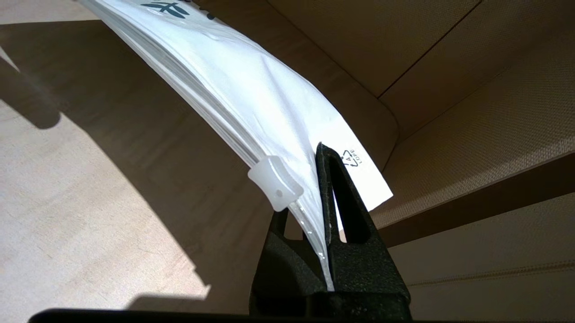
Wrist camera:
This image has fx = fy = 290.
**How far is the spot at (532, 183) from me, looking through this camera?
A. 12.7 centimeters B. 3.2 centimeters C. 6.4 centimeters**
A

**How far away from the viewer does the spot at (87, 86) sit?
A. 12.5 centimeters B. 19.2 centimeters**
B

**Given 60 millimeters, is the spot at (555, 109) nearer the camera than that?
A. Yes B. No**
B

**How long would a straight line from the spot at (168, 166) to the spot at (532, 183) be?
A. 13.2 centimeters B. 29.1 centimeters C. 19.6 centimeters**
C

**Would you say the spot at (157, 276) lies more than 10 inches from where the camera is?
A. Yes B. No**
B

